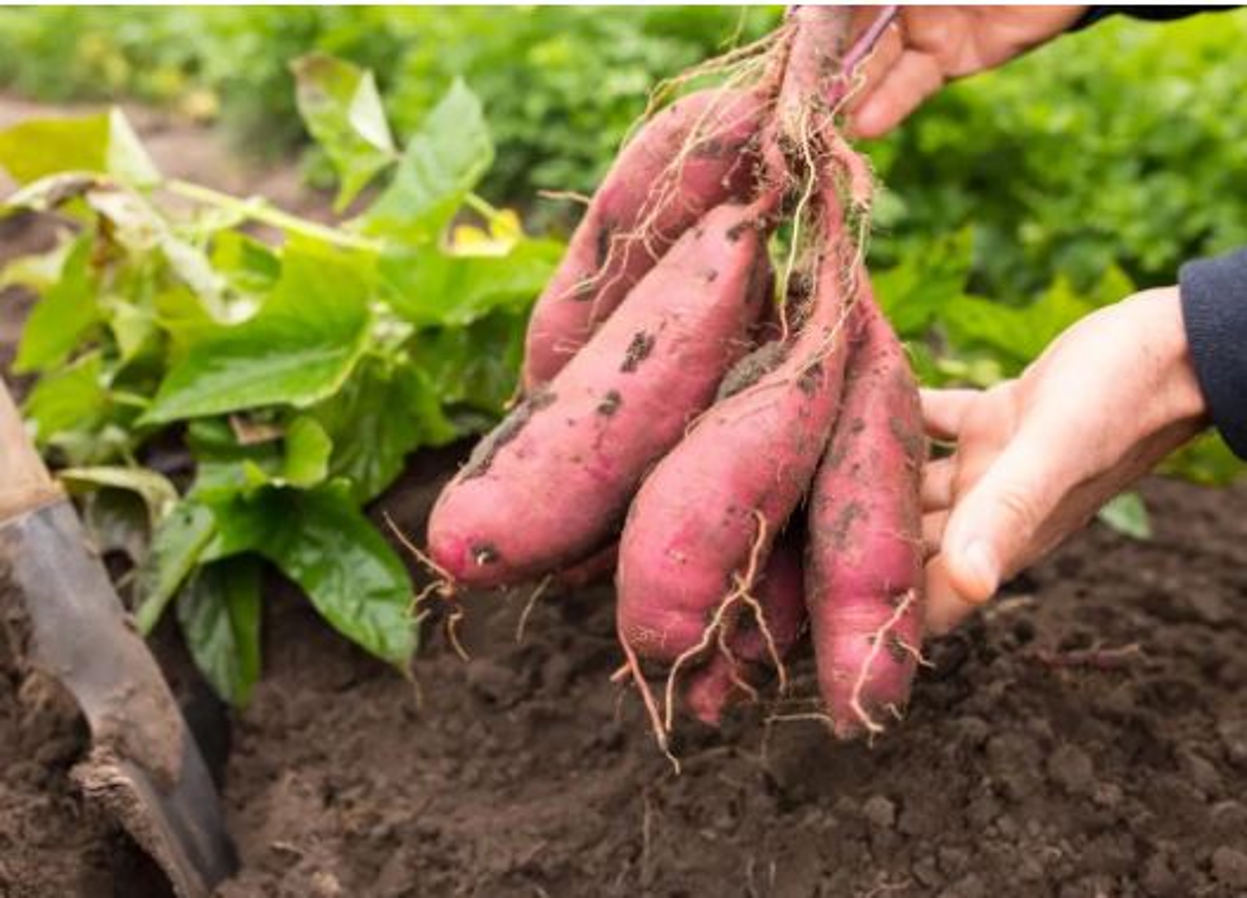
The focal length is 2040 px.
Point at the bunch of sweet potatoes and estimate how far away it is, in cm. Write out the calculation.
Position in the image: (721, 406)
Endpoints: (707, 719), (793, 15)
Apparent span = √((793 − 707)² + (719 − 15)²) = 709 px
Actual span ≈ 26.7 cm
Distance from the camera = focal length × actual span / apparent span = 2040 × 26.7 / 709 = 76.8 cm
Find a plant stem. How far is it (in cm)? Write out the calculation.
Position in the image: (271, 216)
Endpoints: (164, 183), (380, 249)
Apparent span = √((380 − 164)² + (249 − 183)²) = 226 px
Actual span ≈ 12.5 cm
Distance from the camera = focal length × actual span / apparent span = 2040 × 12.5 / 226 = 112.8 cm
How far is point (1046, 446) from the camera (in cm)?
73.1
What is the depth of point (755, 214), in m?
0.79
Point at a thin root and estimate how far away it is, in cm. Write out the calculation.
Position in the image: (717, 621)
Endpoints: (664, 728), (764, 517)
Apparent span = √((764 − 664)² + (728 − 517)²) = 233 px
Actual span ≈ 8.4 cm
Distance from the camera = focal length × actual span / apparent span = 2040 × 8.4 / 233 = 73.5 cm
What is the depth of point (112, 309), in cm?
105.1
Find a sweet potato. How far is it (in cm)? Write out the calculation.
Position in the image: (736, 477)
Endpoints: (636, 652), (835, 188)
Apparent span = √((835 − 636)² + (652 − 188)²) = 505 px
Actual span ≈ 18.3 cm
Distance from the camera = focal length × actual span / apparent span = 2040 × 18.3 / 505 = 73.9 cm
